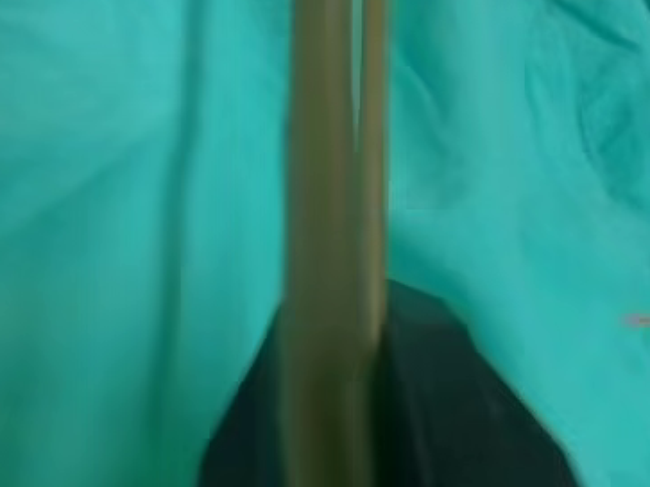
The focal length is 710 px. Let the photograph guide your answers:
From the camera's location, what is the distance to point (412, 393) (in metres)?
0.067

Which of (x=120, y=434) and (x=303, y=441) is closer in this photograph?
(x=303, y=441)

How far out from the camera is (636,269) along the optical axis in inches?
7.46

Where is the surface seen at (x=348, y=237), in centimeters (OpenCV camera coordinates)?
(0.2, -0.1, 7.7)

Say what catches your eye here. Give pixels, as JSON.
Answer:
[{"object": "wire", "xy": [323, 167]}]

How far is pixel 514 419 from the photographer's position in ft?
0.220

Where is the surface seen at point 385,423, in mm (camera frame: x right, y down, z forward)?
(6, 18, 72)

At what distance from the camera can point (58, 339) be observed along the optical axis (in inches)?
5.37

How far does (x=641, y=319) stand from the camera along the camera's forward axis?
183 mm

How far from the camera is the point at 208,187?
15.7cm

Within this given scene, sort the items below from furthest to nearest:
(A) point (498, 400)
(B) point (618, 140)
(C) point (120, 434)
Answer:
(B) point (618, 140)
(C) point (120, 434)
(A) point (498, 400)

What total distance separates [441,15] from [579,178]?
0.060 m

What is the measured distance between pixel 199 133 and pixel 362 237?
0.093 m

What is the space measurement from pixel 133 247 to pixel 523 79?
12.3 cm

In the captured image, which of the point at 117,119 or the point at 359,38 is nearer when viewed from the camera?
the point at 359,38

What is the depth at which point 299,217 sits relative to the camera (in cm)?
7.9

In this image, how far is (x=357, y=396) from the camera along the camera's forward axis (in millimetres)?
73

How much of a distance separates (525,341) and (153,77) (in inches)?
4.10
